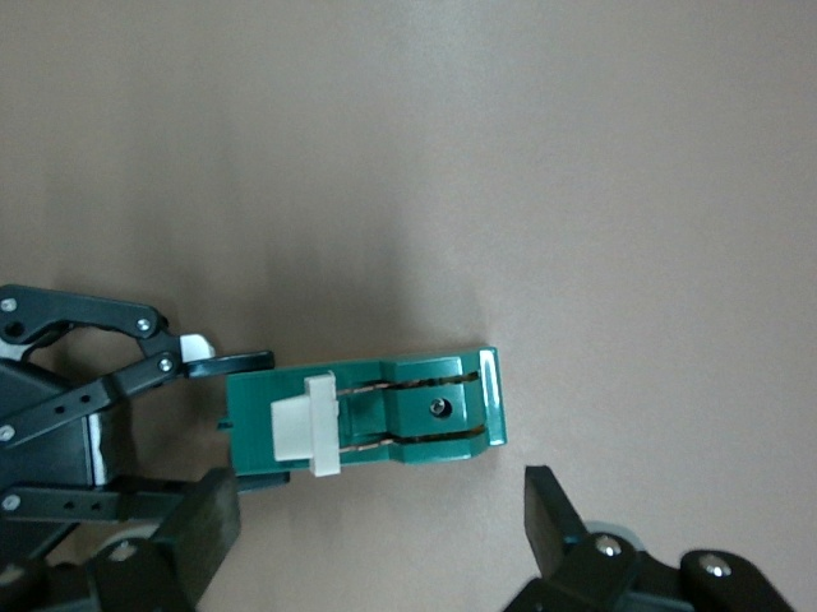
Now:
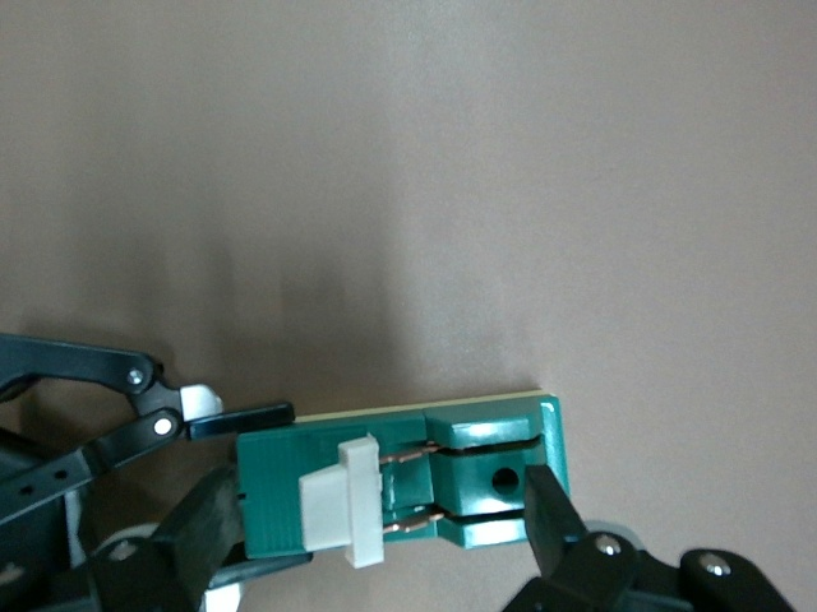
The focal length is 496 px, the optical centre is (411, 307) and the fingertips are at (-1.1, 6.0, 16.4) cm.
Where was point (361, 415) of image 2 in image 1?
[331, 363]
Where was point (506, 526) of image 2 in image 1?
[442, 446]
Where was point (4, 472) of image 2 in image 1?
[40, 395]
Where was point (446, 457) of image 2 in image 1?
[393, 390]
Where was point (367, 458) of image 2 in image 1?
[325, 387]
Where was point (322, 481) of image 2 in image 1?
[289, 405]
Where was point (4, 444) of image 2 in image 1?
[38, 374]
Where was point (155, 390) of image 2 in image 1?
[159, 336]
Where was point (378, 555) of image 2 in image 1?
[335, 468]
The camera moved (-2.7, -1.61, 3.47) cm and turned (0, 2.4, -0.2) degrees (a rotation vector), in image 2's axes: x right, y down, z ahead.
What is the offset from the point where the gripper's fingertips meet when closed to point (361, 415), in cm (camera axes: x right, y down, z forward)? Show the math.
Match in image 1: (331, 363)
Lens distortion: small
With the camera's turn undone = (331, 363) rotated by (0, -2.4, 0.2) degrees = (309, 363)
Shift in x = 309 - 361 = -52 px
Pixels from centre = 309 - 411 = -102 px
Depth = (focal length * move right - pixels from centre * move ahead) / shift = (496 * (-2.7) - (-102) * 3.47) / (-52) = (-1339.2 - (-353.94)) / (-52) = -985.26 / (-52) = 18.9 cm
Right of the camera = (x - centre x) * depth / focal length = (361 - 411) * 18.9 / 496 = -1.9 cm
Down from the camera = (y - centre y) * depth / focal length = (415 - 307) * 18.9 / 496 = 4.1 cm
Offset = (right, down, depth) - fingertips = (-1.9, 4.1, 18.9) - (-1.1, 6.0, 16.4) = (-0.8, -1.9, 2.5) cm
If I closed now, would that point be between the fingertips? no
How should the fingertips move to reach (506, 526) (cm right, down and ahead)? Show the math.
Match in image 1: (442, 446)
Lens distortion: small
With the camera's turn undone = (442, 446) rotated by (0, -2.4, 0.2) degrees = (421, 446)
Shift in x = 421 - 506 = -85 px
Pixels from centre = 421 - 411 = 10 px
Depth = (focal length * move right - pixels from centre * move ahead) / shift = (496 * (-2.7) - 10 * 3.47) / (-85) = (-1339.2 - 34.7) / (-85) = -1373.9 / (-85) = 16.2 cm
Right of the camera = (x - centre x) * depth / focal length = (506 - 411) * 16.2 / 496 = 3.1 cm
Down from the camera = (y - centre y) * depth / focal length = (526 - 307) * 16.2 / 496 = 7.2 cm
Offset = (right, down, depth) - fingertips = (3.1, 7.2, 16.2) - (-1.1, 6.0, 16.4) = (4.2, 1.2, -0.2) cm
If I closed now, would that point be between the fingertips? maybe
